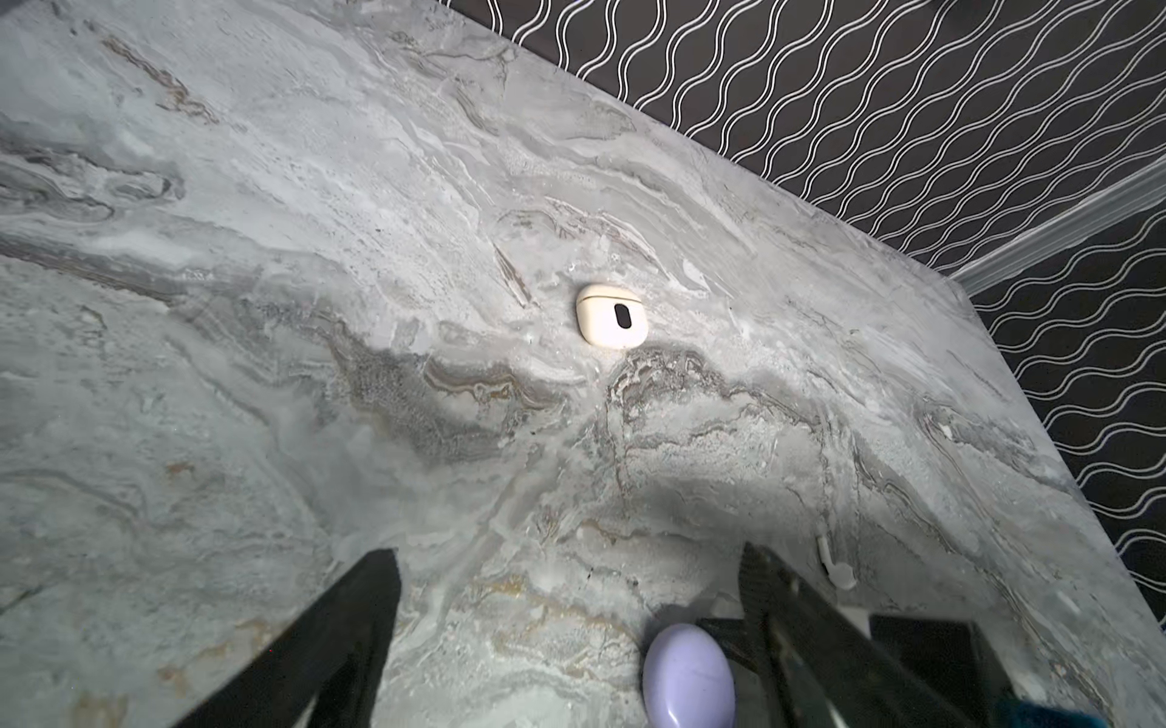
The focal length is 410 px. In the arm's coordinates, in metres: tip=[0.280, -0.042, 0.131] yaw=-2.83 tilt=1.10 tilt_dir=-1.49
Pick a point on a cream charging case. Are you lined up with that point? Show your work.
Cream charging case: pixel (613, 316)
Going straight down, the gripper lands at: (456, 604)
Error right in the image ≈ 0.078 m
Error up in the image ≈ 0.159 m
Image right, in the arm's axes = (cos(yaw), sin(yaw)) = (cos(-2.83), sin(-2.83)) = (-0.952, -0.307)
Image up, in the arm's axes = (-sin(yaw), cos(yaw)) = (0.307, -0.952)
Move = error right * image right + error up * image up = 0.078 * (-0.952, -0.307) + 0.159 * (0.307, -0.952) = (-0.025, -0.175) m
Goal = tip + move = (0.280, -0.042) + (-0.025, -0.175) = (0.255, -0.217) m
Distance to move = sqrt((-0.025)^2 + (-0.175)^2) = 0.177 m
Lined up (within 0.02 m)? 0.177 >= 0.02, so no
